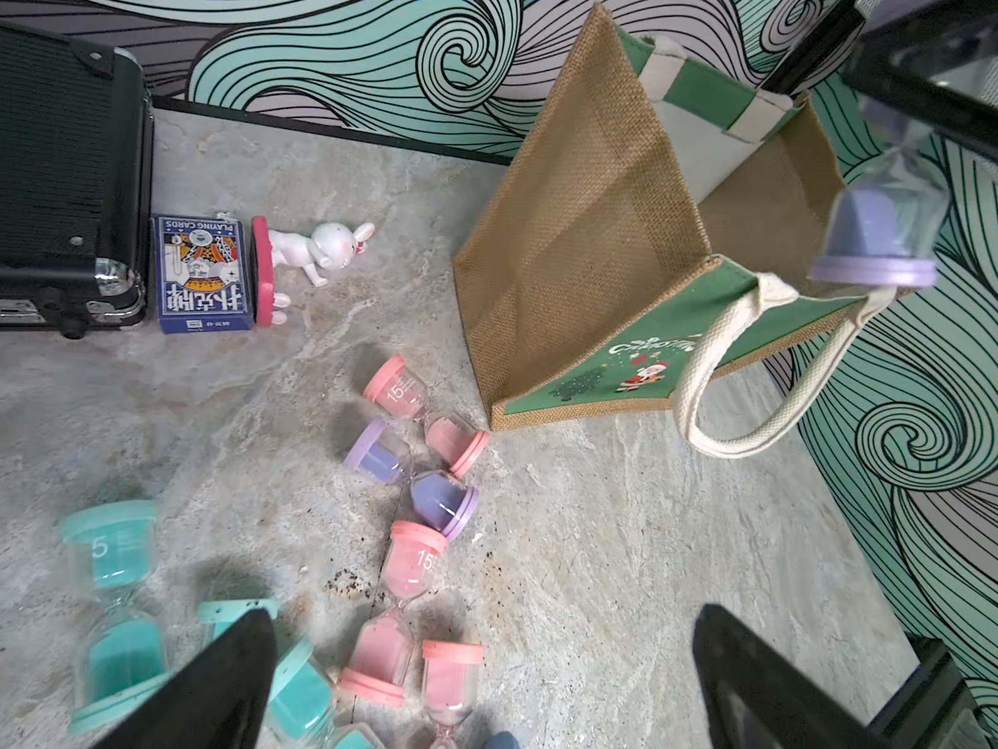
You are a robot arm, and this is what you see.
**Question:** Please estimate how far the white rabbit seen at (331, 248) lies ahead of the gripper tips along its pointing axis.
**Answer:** about 30.6 centimeters

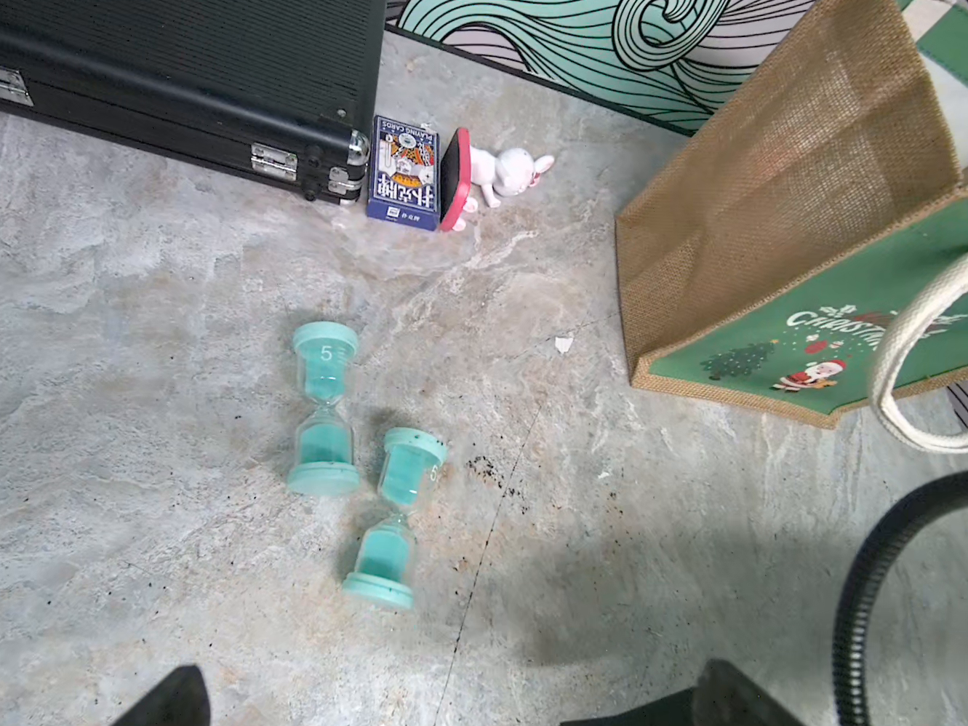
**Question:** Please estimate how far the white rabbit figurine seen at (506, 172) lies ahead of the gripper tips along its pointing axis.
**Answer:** about 41.0 centimeters

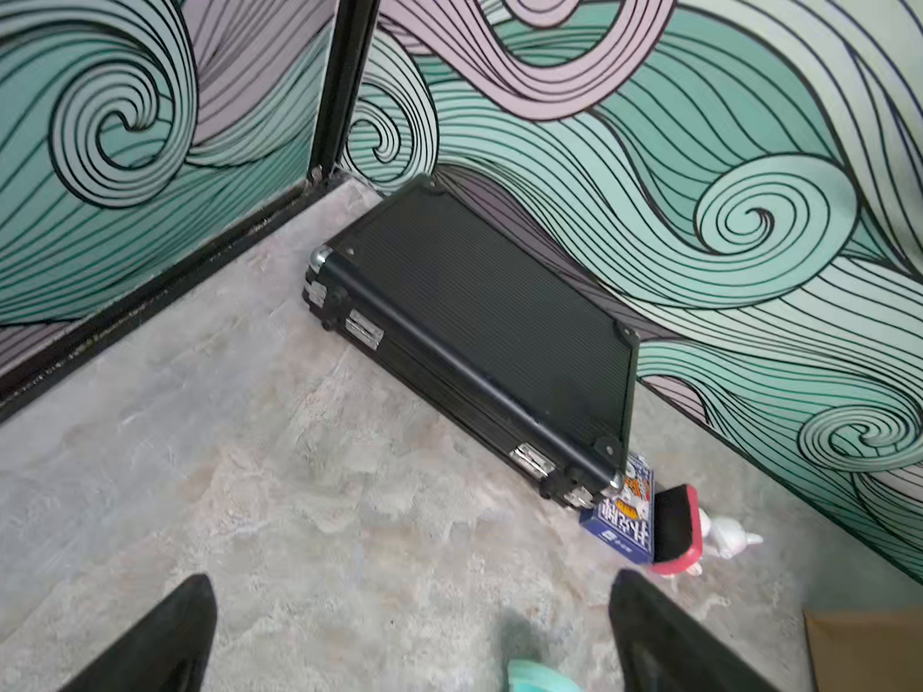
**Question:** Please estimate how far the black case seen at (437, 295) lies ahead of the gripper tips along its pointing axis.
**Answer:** about 25.8 centimeters

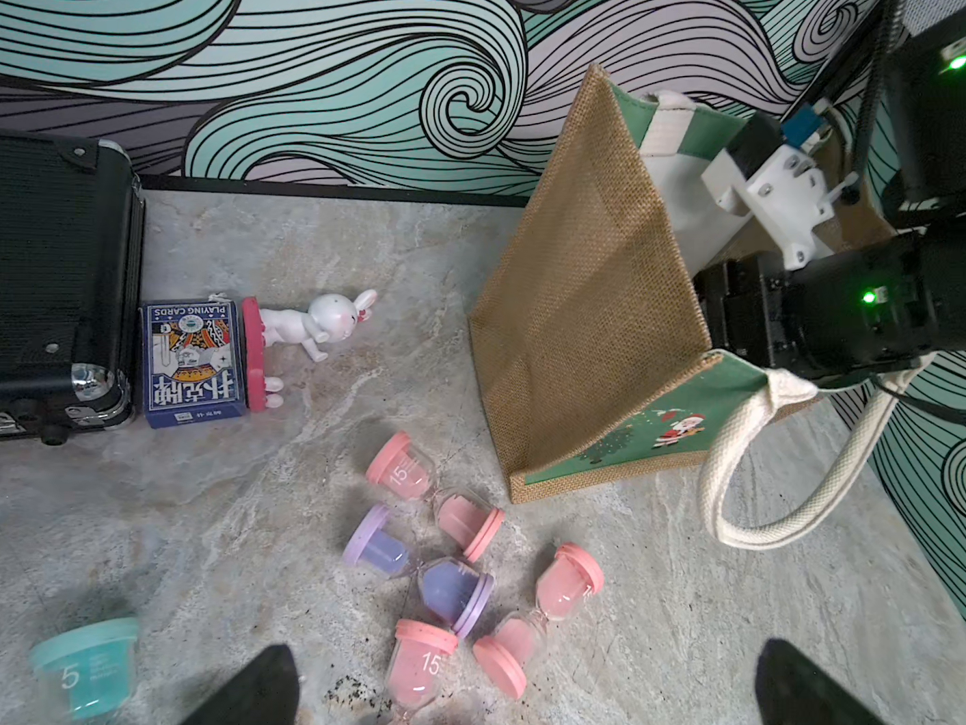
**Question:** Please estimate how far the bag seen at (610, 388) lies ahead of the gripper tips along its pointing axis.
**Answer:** about 17.9 centimeters

